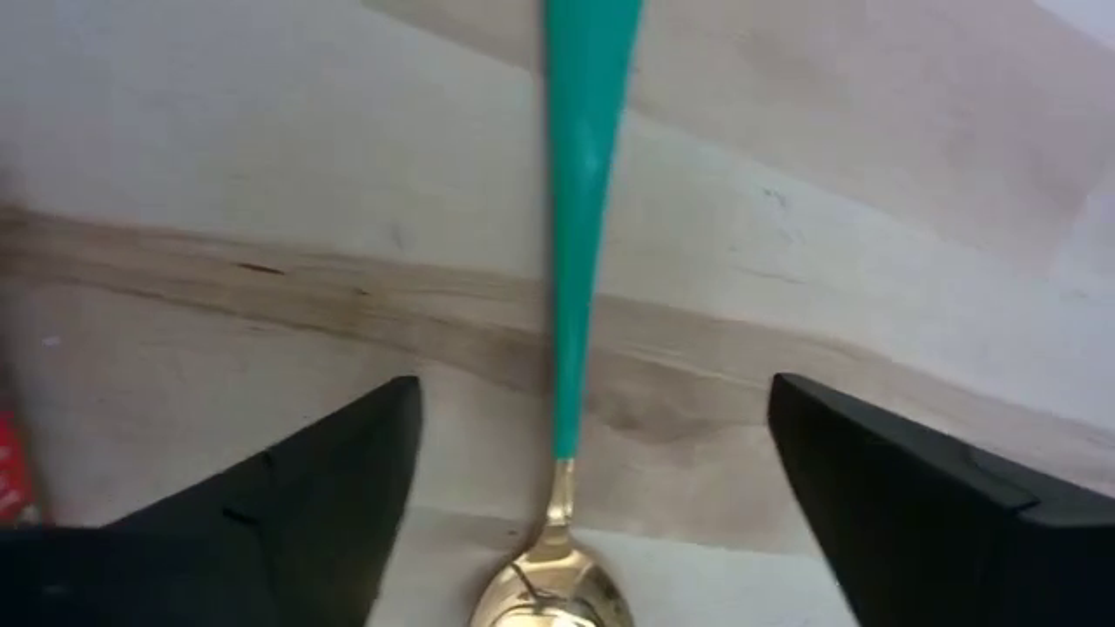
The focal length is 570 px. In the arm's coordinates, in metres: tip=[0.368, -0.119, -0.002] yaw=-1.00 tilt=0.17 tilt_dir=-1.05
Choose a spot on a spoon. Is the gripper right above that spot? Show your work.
Spoon: pixel (572, 262)
Where the gripper would land: (603, 390)
Offset right in the image ≈ -0.007 m
Offset up in the image ≈ 0.027 m
Image right, in the arm's axes = (cos(yaw), sin(yaw)) = (cos(-1.00), sin(-1.00)) = (0.540, -0.841)
Image up, in the arm's axes = (-sin(yaw), cos(yaw)) = (0.841, 0.540)
Move = offset right × image right + offset up × image up = -0.007 × (0.540, -0.841) + 0.027 × (0.841, 0.540) = (0.019, 0.020) m
Goal = tip + move = (0.368, -0.119) + (0.019, 0.020) = (0.387, -0.099) m
Length of the move = √(0.019² + 0.020²) = 0.028 m
Lined up (within 0.02 m)? 0.028 ≥ 0.02, so no
